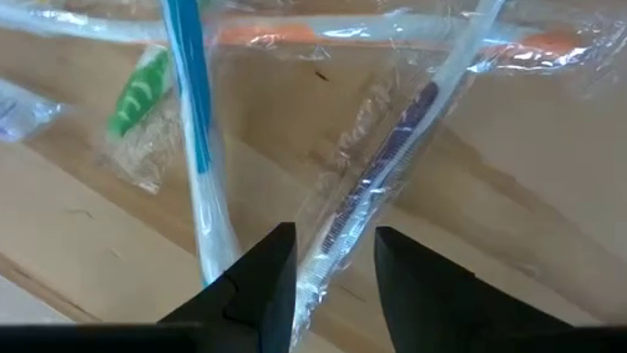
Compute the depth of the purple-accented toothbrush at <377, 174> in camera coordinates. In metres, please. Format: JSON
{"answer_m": 0.135}
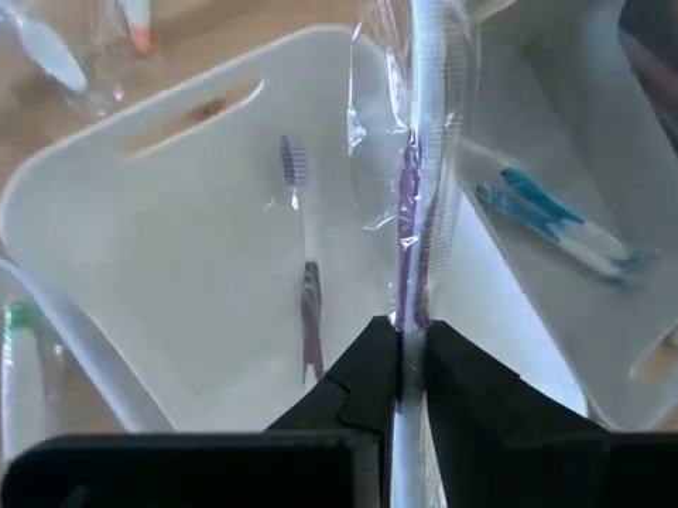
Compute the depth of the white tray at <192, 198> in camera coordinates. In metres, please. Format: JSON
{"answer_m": 0.215}
